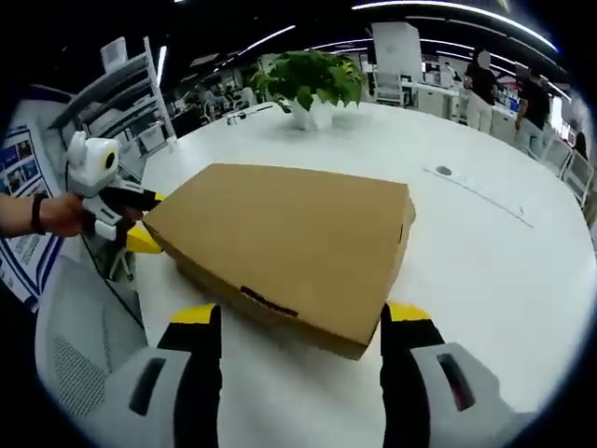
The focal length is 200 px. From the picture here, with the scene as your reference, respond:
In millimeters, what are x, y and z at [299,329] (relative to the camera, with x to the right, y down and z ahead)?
(0, 63, 100)

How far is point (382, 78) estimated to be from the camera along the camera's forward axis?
7.545 feet

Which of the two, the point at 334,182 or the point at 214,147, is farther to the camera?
the point at 214,147

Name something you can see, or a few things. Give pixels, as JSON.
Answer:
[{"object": "grey mesh chair", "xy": [79, 359]}]

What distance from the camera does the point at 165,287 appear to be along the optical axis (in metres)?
0.24

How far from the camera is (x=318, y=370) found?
0.14 m

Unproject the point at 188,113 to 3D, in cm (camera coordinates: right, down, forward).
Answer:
(-159.0, -153.9, 219.8)

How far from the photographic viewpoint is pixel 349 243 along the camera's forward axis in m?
0.12

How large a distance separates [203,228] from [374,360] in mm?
202

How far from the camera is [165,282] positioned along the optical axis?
244mm

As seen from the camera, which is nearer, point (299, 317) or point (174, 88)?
point (299, 317)

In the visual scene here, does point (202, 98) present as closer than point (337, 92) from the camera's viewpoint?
No

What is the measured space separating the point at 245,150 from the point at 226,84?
5995 millimetres

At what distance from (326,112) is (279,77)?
0.670ft

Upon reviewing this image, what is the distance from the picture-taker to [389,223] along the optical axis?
127mm

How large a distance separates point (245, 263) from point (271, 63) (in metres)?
0.65

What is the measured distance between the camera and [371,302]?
0.291 feet

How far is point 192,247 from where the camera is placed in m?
0.15
